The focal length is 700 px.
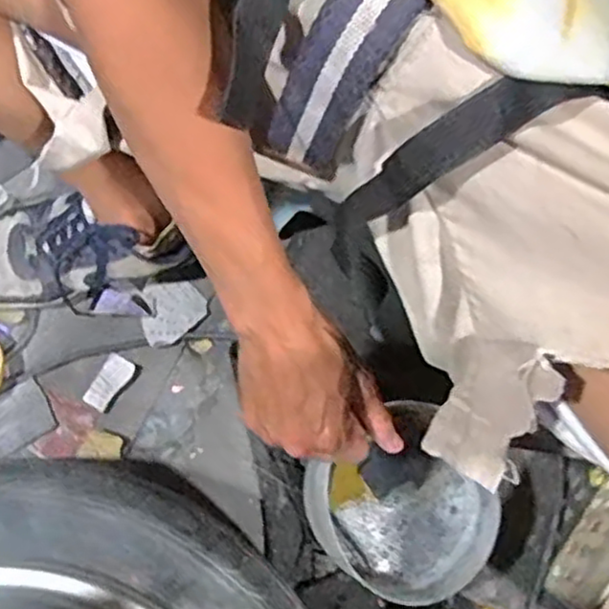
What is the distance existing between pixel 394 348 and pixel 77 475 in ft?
1.121

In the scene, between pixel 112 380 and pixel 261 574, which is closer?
pixel 261 574

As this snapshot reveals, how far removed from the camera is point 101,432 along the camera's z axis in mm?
648

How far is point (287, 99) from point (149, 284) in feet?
1.170

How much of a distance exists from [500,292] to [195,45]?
0.647 feet

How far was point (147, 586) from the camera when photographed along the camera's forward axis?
472 mm

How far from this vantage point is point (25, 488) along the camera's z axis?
0.481 meters

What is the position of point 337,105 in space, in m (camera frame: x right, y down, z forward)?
(0.015, -0.100, 0.361)

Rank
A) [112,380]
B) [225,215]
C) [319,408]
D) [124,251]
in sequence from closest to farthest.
[225,215]
[319,408]
[124,251]
[112,380]

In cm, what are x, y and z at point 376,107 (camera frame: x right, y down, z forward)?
(3.4, -9.6, 35.5)

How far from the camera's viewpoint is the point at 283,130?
403 mm

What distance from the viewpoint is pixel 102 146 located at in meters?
0.431

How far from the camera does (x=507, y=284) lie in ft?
1.217

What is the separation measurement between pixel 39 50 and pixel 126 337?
31.5cm

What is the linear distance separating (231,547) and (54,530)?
0.133m

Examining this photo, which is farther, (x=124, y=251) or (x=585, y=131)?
(x=124, y=251)

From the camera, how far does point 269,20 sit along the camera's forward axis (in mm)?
341

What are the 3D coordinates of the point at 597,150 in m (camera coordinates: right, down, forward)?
(0.125, -0.067, 0.330)

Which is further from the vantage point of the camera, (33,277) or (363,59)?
(33,277)

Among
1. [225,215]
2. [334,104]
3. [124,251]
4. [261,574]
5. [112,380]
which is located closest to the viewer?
[334,104]

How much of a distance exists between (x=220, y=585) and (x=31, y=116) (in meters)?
0.353

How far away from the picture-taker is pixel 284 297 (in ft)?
1.431

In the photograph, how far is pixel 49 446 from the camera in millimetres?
633
